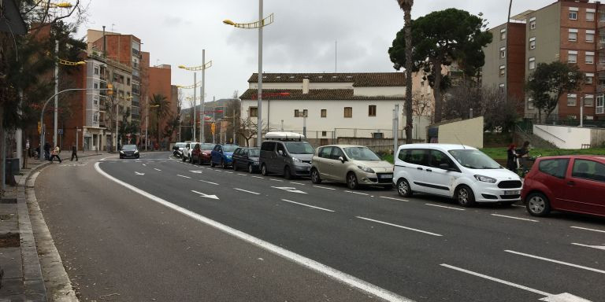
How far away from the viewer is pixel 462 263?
23.0ft

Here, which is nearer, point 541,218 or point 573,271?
point 573,271

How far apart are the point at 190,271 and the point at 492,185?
942cm

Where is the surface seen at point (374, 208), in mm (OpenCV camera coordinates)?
(1903, 1508, 13258)

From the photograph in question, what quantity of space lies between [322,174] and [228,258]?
1328 cm

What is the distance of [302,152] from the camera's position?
942 inches

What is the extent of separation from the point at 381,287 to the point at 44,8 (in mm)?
15660

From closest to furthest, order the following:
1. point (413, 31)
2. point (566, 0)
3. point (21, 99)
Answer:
1. point (21, 99)
2. point (413, 31)
3. point (566, 0)

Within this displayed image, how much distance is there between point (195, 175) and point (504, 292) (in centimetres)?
2089

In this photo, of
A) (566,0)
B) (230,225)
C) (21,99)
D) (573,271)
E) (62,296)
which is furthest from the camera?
(566,0)

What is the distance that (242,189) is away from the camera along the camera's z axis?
17.8 metres

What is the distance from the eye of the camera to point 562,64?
169 feet

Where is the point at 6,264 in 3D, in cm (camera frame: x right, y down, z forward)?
(-379, 146, 643)

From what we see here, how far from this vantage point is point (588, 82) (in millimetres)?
62688

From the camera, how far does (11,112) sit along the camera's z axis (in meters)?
13.8

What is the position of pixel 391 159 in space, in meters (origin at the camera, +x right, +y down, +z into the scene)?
(5.99, 0.55, 33.62)

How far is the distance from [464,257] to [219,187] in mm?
12604

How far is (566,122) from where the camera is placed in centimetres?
4562

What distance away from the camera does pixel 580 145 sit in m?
40.2

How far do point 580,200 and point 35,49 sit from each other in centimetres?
1425

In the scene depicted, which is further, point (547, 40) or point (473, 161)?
point (547, 40)

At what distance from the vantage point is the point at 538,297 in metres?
5.39

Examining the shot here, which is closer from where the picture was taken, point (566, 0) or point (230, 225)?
point (230, 225)
